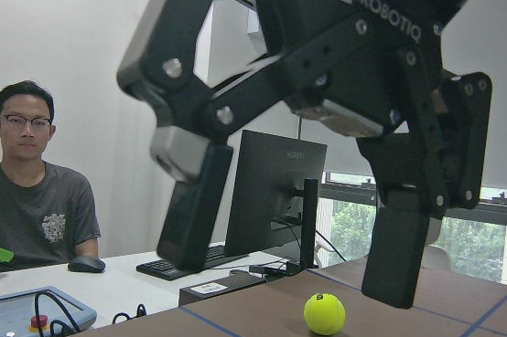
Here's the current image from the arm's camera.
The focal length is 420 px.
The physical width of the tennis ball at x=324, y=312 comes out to 2.6 inches.
